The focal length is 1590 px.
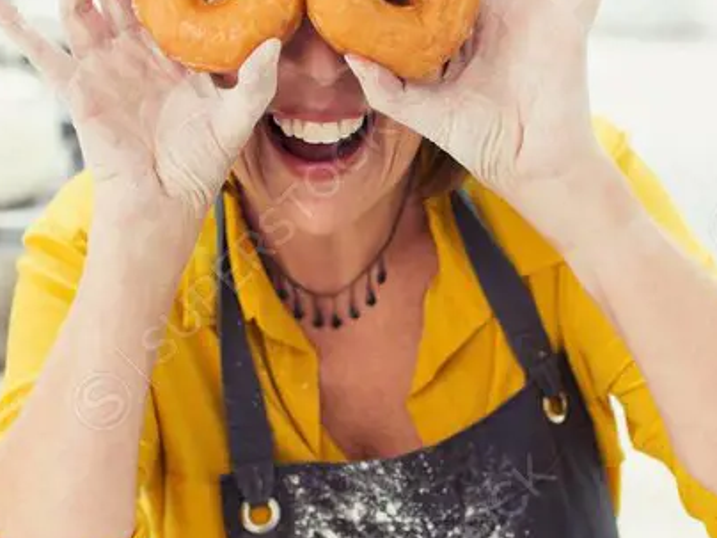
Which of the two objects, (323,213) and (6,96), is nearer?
(323,213)

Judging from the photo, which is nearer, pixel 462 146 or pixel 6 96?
pixel 462 146

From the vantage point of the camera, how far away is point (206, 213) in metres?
1.07

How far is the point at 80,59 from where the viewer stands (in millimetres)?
1043

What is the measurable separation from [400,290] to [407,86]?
236 millimetres

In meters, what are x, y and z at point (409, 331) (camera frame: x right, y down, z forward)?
(0.04, 0.05, 1.22)

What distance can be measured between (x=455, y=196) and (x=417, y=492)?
0.80 feet

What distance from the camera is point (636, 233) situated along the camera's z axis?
3.45ft

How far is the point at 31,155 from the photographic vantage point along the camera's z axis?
173cm

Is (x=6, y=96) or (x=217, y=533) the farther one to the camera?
(x=6, y=96)

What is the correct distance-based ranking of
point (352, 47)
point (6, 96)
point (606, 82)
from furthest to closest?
point (606, 82) > point (6, 96) > point (352, 47)

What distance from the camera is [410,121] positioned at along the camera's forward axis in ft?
3.41

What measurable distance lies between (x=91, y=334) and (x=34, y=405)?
0.20ft

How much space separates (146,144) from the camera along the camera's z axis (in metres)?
1.05

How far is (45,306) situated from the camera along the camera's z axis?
3.69ft

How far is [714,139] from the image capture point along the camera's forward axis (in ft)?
17.2

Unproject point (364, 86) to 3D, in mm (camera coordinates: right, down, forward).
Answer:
(4, -116, 1019)

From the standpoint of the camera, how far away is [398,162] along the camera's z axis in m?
1.14

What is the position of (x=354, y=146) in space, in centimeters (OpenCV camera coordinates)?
(0, -9, 112)

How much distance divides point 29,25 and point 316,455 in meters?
0.38

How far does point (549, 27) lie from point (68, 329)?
0.37m

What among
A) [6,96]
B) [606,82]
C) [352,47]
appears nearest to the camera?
[352,47]

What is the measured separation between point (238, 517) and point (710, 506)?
0.34 m
